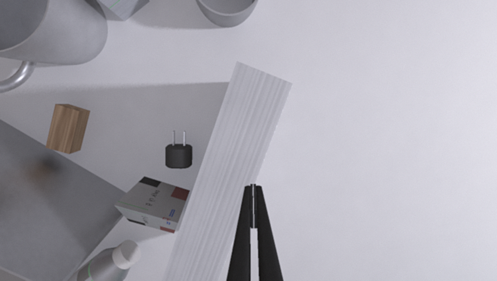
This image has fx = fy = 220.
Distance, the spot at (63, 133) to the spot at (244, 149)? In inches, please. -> 8.8
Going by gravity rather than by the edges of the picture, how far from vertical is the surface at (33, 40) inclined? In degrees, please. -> 1
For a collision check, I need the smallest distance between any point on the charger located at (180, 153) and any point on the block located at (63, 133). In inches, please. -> 3.8
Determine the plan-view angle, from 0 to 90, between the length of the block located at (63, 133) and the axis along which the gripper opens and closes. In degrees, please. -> 69
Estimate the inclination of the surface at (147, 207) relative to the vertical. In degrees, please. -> 0
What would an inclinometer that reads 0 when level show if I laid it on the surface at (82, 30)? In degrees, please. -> 86
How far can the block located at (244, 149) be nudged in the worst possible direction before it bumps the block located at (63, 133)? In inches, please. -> 5.6
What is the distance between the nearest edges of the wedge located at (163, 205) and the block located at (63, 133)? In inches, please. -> 3.1
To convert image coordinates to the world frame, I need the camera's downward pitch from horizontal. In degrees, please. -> 78
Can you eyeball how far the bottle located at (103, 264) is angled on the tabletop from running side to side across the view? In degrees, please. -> 38
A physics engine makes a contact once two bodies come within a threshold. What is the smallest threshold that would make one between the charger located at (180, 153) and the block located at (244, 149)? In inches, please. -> 0.4
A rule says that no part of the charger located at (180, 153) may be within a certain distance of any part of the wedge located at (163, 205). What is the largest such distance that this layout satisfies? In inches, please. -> 1.1
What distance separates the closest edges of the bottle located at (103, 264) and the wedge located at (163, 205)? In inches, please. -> 0.8
